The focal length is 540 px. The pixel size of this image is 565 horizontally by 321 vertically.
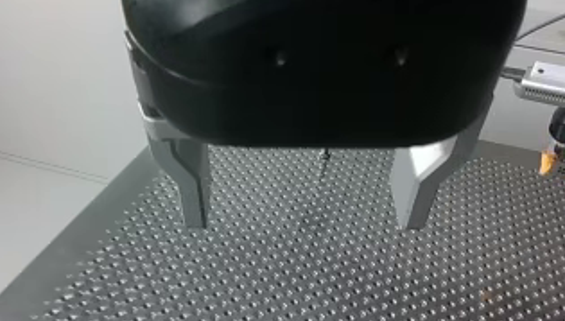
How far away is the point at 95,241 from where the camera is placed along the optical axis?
2.029 feet

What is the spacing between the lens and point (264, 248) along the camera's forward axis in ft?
2.095

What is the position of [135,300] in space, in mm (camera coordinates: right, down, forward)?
(-151, 143, 548)

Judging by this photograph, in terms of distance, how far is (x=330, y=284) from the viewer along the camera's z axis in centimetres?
59.9

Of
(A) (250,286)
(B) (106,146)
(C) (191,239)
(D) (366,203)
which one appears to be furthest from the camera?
(B) (106,146)

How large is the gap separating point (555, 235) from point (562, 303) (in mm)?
134

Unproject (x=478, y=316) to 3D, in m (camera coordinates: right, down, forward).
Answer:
(0.208, 0.167, 0.582)

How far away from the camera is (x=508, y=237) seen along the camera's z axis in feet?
2.323

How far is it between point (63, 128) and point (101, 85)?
0.247 m

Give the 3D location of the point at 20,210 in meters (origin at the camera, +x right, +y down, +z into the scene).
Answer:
(-0.857, 0.164, 1.756)

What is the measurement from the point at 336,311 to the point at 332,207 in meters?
0.185

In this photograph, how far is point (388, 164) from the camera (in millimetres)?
837

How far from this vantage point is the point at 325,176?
78.9 centimetres

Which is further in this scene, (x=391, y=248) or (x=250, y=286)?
(x=391, y=248)

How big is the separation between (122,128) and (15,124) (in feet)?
1.357

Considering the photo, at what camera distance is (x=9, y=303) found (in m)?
0.525

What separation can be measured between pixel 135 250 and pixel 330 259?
226 millimetres

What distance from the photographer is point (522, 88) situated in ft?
1.720

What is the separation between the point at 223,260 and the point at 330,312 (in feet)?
0.445

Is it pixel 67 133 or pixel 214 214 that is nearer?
pixel 214 214

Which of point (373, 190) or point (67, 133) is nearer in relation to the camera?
point (373, 190)

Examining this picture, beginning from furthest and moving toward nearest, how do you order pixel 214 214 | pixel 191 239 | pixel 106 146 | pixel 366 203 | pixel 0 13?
1. pixel 106 146
2. pixel 0 13
3. pixel 366 203
4. pixel 214 214
5. pixel 191 239

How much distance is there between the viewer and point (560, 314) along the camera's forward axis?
1.961 feet
